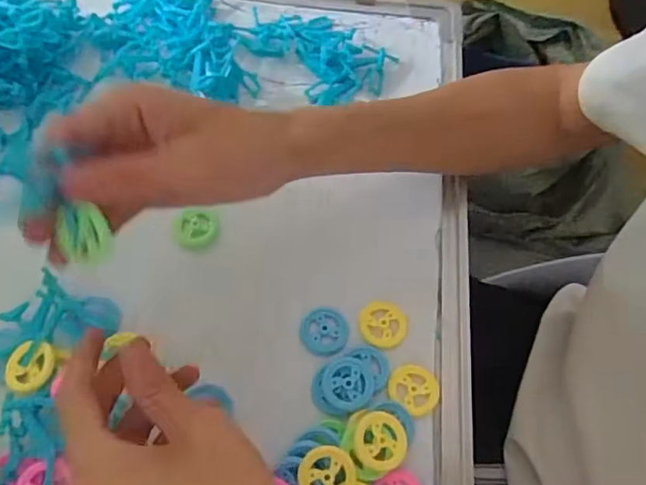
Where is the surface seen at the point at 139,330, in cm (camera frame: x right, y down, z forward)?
(-11.3, 5.4, 33.8)

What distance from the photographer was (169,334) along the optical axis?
343mm

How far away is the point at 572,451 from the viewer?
1.236 feet

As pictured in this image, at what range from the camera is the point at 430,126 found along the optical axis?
351 millimetres

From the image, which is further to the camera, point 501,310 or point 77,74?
point 501,310

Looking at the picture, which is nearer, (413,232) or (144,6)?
(413,232)

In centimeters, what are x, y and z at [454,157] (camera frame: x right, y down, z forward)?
(8.7, -5.6, 36.7)

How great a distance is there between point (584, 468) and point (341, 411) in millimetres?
183

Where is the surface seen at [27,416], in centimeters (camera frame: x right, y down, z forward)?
(-15.8, 9.3, 29.3)

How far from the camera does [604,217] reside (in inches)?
33.81

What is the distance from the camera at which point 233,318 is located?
36.1 cm

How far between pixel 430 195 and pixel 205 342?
0.188 m

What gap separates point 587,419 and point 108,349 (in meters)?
0.311

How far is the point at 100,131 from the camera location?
24.5cm

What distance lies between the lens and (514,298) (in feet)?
1.714

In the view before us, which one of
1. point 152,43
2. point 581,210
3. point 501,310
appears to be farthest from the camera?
point 581,210

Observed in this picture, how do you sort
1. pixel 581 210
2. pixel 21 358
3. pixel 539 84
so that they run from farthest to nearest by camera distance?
pixel 581 210 > pixel 539 84 > pixel 21 358

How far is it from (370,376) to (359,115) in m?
0.152

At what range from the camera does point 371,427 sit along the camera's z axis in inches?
11.64

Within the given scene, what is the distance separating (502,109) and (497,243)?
21.40 inches

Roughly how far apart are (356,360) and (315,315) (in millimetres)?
39

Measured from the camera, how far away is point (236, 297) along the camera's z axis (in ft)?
1.198

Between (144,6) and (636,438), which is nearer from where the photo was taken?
(636,438)
